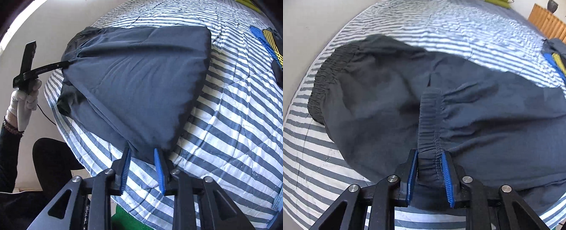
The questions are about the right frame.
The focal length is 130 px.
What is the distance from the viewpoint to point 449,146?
118 millimetres

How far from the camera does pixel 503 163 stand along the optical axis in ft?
0.37

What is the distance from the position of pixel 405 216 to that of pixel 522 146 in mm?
158

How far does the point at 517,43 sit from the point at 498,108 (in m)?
0.36

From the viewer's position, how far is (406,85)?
0.18m

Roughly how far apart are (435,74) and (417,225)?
0.21 meters

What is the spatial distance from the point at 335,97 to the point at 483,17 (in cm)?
58.0

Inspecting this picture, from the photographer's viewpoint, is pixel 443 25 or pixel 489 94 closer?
pixel 489 94

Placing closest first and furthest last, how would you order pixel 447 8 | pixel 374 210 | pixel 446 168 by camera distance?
pixel 374 210 → pixel 446 168 → pixel 447 8

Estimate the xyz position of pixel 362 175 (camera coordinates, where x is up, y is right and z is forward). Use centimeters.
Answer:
(-6.8, -7.1, 12.6)

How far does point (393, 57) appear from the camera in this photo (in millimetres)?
204

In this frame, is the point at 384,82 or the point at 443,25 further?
the point at 443,25

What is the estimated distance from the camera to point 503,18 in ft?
1.50

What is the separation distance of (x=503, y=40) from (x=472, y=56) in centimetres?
18.6

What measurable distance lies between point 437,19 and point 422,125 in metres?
0.38

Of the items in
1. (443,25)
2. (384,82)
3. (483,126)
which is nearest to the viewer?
(483,126)

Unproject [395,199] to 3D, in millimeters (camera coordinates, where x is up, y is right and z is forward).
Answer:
(-46, -16, 61)

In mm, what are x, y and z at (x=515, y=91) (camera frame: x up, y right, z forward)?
(37, 135, 160)

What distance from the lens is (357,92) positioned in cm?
16.4

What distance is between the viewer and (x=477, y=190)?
5.9cm

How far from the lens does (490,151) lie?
119 millimetres

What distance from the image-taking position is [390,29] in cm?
29.0

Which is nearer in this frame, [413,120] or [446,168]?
[446,168]
